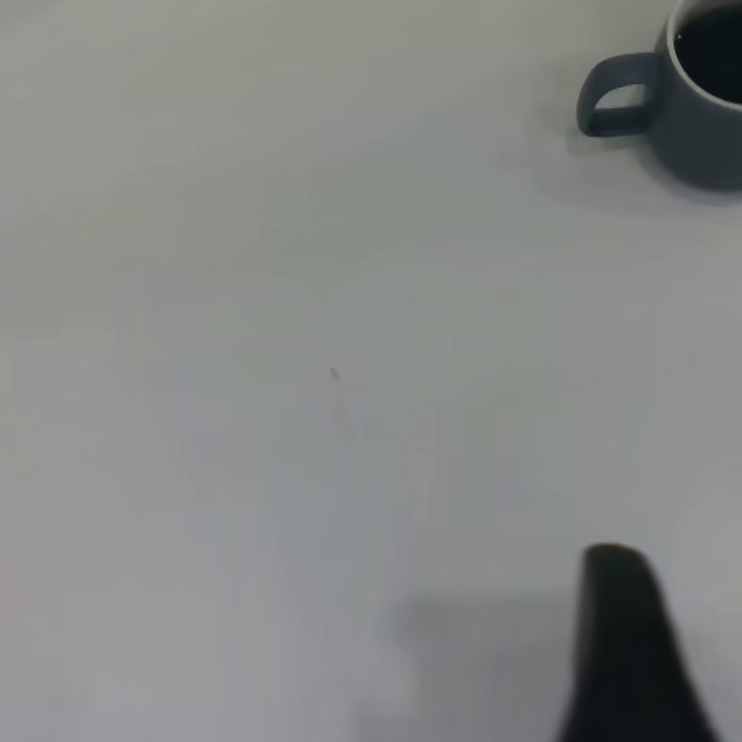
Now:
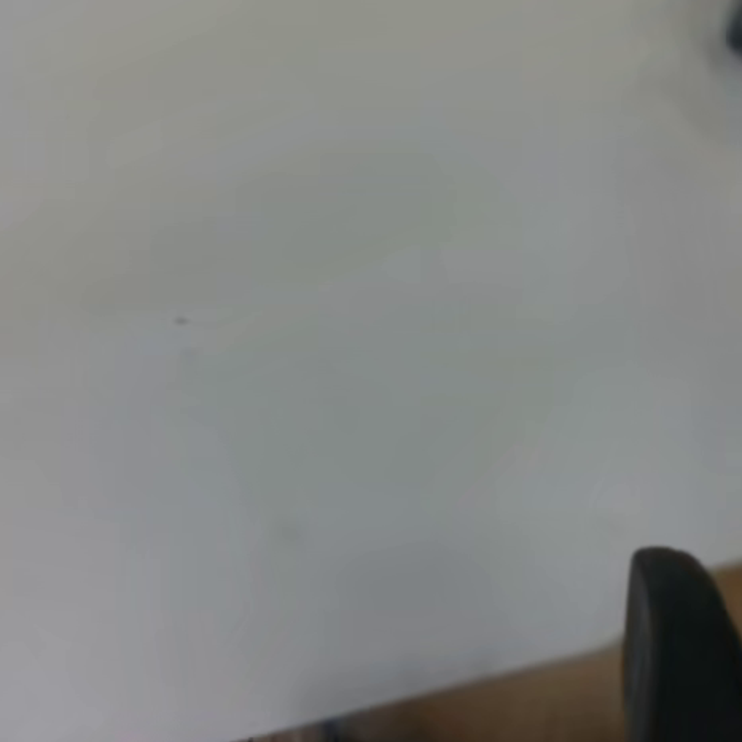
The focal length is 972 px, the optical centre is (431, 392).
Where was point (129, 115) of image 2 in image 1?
[296, 151]
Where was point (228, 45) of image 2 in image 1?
[404, 81]
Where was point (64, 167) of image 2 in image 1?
[226, 202]
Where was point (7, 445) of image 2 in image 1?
[147, 489]
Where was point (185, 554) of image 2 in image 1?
[319, 627]
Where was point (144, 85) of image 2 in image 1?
[313, 120]
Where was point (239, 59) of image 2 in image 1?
[415, 97]
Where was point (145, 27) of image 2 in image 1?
[319, 58]
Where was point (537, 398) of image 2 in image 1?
[717, 495]
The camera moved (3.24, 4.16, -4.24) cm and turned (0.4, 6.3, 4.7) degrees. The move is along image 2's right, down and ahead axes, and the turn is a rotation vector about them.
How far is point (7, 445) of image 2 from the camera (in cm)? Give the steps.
In image 1: (147, 489)
Lens distortion: small
Without the rotation = (147, 489) rotated by (-0.4, -6.3, -4.7) degrees = (36, 528)
Shift in y = 528 - 445 = 83 px
Pixels from centre = 528 - 392 = 136 px
Depth = (focal length * move down - pixels from centre * move ahead) / shift = (972 * 4.16 - 136 * (-4.24)) / 83 = (4043.52 - (-576.64)) / 83 = 4620.16 / 83 = 55.7 cm
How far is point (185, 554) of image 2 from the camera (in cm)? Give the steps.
In image 1: (319, 627)
Lens distortion: small
Without the rotation = (319, 627) rotated by (-0.4, -6.3, -4.7) degrees = (229, 651)
Shift in y = 651 - 554 = 97 px
Pixels from centre = 651 - 392 = 259 px
Depth = (focal length * move down - pixels from centre * move ahead) / shift = (972 * 4.16 - 259 * (-4.24)) / 97 = (4043.52 - (-1098.16)) / 97 = 5141.68 / 97 = 53.0 cm
